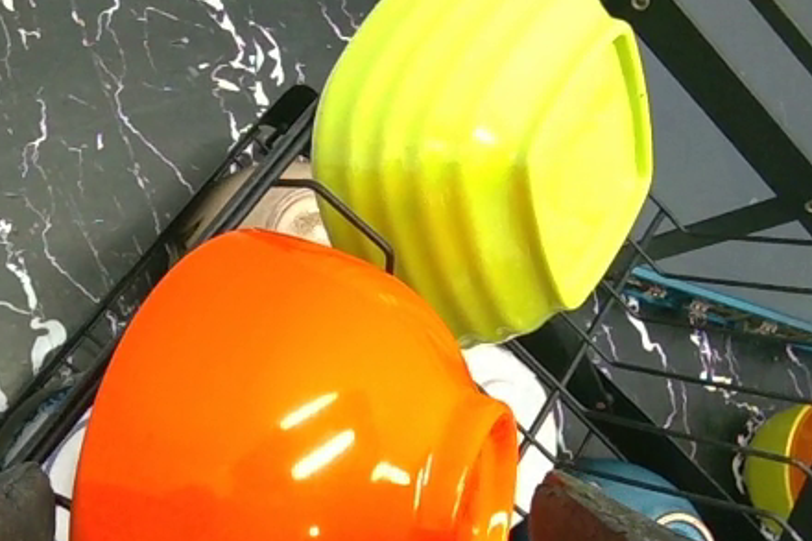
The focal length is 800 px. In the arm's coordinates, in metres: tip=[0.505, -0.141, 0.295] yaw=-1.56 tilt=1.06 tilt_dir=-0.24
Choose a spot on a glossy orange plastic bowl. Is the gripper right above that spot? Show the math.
Glossy orange plastic bowl: pixel (274, 466)
Spot straight below the gripper: (290, 475)
Offset right in the image ≈ -0.009 m
Offset up in the image ≈ 0.001 m
Image right, in the arm's axes = (cos(yaw), sin(yaw)) = (cos(-1.56), sin(-1.56)) = (0.011, -1.000)
Image up, in the arm's axes = (-sin(yaw), cos(yaw)) = (1.000, 0.011)
Move = offset right × image right + offset up × image up = -0.009 × (0.011, -1.000) + 0.001 × (1.000, 0.011) = (0.001, 0.009) m
New position = tip + move = (0.505, -0.141) + (0.001, 0.009) = (0.506, -0.132) m
Length of the move = √(0.001² + 0.009²) = 0.009 m
Lined up (within 0.02 m)? 0.009 < 0.02, so yes
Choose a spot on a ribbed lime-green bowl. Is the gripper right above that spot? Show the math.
Ribbed lime-green bowl: pixel (477, 133)
Spot straight below the gripper: (290, 475)
Offset right in the image ≈ 0.045 m
Offset up in the image ≈ 0.076 m
Image right, in the arm's axes = (cos(yaw), sin(yaw)) = (cos(-1.56), sin(-1.56)) = (0.011, -1.000)
Image up, in the arm's axes = (-sin(yaw), cos(yaw)) = (1.000, 0.011)
Move = offset right × image right + offset up × image up = 0.045 × (0.011, -1.000) + 0.076 × (1.000, 0.011) = (0.076, -0.044) m
New position = tip + move = (0.505, -0.141) + (0.076, -0.044) = (0.581, -0.185) m
Length of the move = √(0.076² + (-0.044)²) = 0.088 m
Lined up (within 0.02 m)? 0.088 ≥ 0.02, so no
